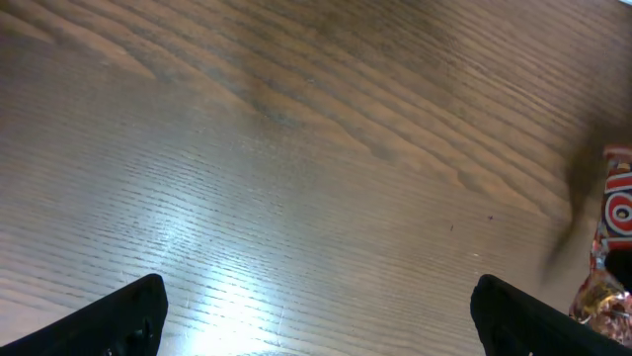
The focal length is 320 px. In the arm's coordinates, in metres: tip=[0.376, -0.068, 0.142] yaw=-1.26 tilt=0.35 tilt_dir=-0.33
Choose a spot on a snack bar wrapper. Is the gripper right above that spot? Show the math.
Snack bar wrapper: at (602, 303)
Spot straight below the gripper: (274, 188)
Offset right in the image ≈ 0.252 m
Offset up in the image ≈ -0.089 m
Image right, in the arm's axes = (cos(yaw), sin(yaw)) = (cos(-1.26), sin(-1.26)) = (0.306, -0.952)
Image up, in the arm's axes = (-sin(yaw), cos(yaw)) = (0.952, 0.306)
Move = offset right · image right + offset up · image up = 0.252 · (0.306, -0.952) + (-0.089) · (0.952, 0.306) = (-0.008, -0.267) m
New position = tip + move = (0.376, -0.068) + (-0.008, -0.267) = (0.368, -0.335) m
Length of the move = √((-0.008)² + (-0.267)²) = 0.267 m
Lined up (within 0.02 m)? 0.267 ≥ 0.02, so no
